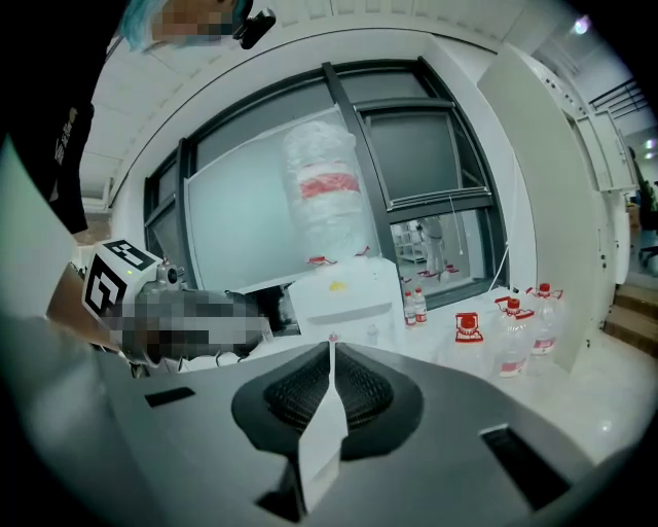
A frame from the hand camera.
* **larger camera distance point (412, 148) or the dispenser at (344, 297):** point (412, 148)
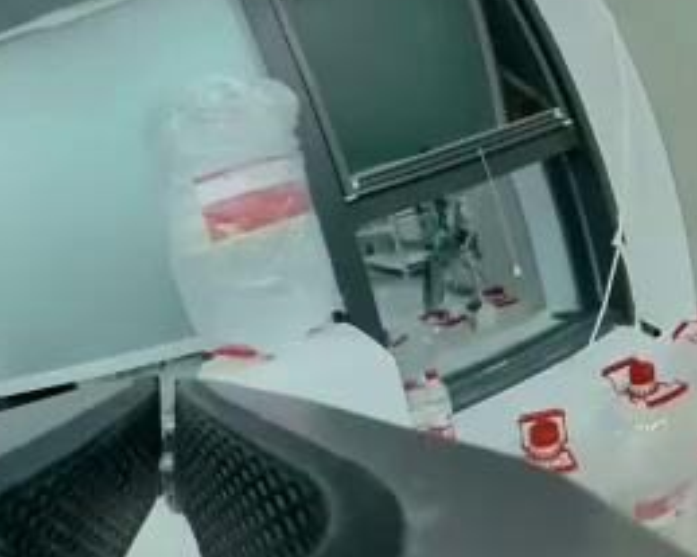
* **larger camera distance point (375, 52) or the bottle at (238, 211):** point (375, 52)
